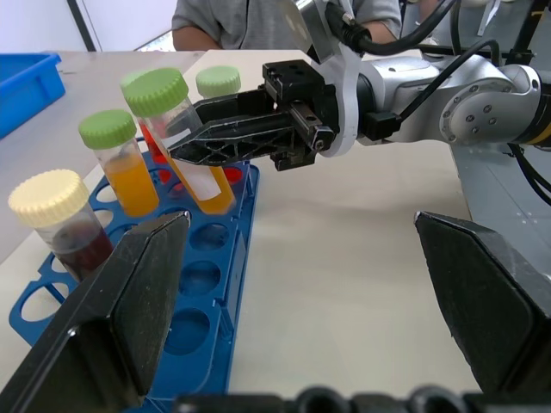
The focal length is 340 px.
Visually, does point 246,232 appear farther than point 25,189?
Yes

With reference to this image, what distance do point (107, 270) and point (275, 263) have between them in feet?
0.69

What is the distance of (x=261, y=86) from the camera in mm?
248

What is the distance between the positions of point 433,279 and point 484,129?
202 millimetres

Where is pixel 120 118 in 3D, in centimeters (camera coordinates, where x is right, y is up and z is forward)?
(-10.5, 6.0, 22.9)

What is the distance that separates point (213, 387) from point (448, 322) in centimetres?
15.1

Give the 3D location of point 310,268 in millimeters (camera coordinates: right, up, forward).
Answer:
(27, -47, 266)

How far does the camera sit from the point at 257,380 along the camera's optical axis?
0.677 feet

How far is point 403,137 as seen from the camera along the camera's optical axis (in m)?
0.25

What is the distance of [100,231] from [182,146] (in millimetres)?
68

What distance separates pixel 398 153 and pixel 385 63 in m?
0.15

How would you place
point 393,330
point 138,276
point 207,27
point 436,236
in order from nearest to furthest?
1. point 138,276
2. point 436,236
3. point 393,330
4. point 207,27

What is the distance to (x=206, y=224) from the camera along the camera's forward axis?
0.25m

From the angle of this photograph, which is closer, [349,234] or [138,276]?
[138,276]

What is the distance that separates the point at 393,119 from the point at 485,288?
0.586 feet

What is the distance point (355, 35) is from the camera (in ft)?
0.58

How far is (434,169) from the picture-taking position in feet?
1.14

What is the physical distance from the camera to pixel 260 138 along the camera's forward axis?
0.700ft

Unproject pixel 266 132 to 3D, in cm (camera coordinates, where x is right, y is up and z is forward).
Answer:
(-0.6, 4.6, 20.9)

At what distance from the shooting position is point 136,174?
0.24 metres

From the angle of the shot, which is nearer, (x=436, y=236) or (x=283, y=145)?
(x=436, y=236)

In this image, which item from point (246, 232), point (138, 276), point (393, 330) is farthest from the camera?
point (246, 232)

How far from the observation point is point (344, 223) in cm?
29.9
